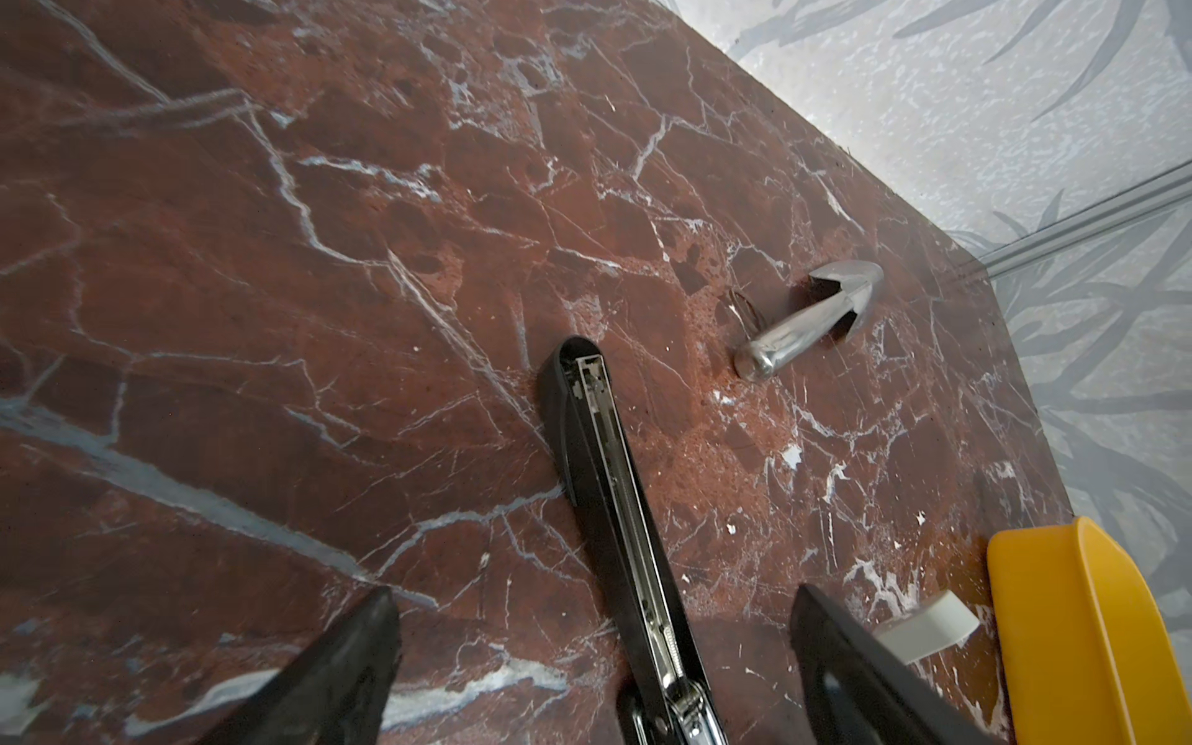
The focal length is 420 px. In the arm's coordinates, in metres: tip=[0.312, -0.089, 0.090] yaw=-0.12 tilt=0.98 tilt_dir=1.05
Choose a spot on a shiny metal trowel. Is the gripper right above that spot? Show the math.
Shiny metal trowel: pixel (788, 337)
Spot straight below the gripper: (480, 593)
Offset right in the picture ≈ 0.175 m
Offset up in the picture ≈ 0.133 m
Picture right, in the arm's axes = (cos(yaw), sin(yaw)) = (cos(-0.12), sin(-0.12)) = (0.993, -0.120)
Picture up, in the arm's axes = (-sin(yaw), cos(yaw)) = (0.120, 0.993)
Move = offset right × picture right + offset up × picture up = 0.175 × (0.993, -0.120) + 0.133 × (0.120, 0.993) = (0.190, 0.111) m
Target = tip + move = (0.312, -0.089) + (0.190, 0.111) = (0.502, 0.022) m
Length of the move = √(0.190² + 0.111²) = 0.220 m
Lined up (within 0.02 m)? 0.220 ≥ 0.02, so no
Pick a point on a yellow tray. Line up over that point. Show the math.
Yellow tray: pixel (1070, 632)
Spot straight below the gripper: (480, 593)
Offset right in the picture ≈ 0.424 m
Offset up in the picture ≈ -0.036 m
Picture right, in the arm's axes = (cos(yaw), sin(yaw)) = (cos(-0.12), sin(-0.12)) = (0.993, -0.120)
Picture up, in the arm's axes = (-sin(yaw), cos(yaw)) = (0.120, 0.993)
Move = offset right × picture right + offset up × picture up = 0.424 × (0.993, -0.120) + (-0.036) × (0.120, 0.993) = (0.417, -0.087) m
Target = tip + move = (0.312, -0.089) + (0.417, -0.087) = (0.729, -0.176) m
Length of the move = √(0.417² + (-0.087)²) = 0.426 m
Already lined up (within 0.02 m)? 0.426 ≥ 0.02, so no
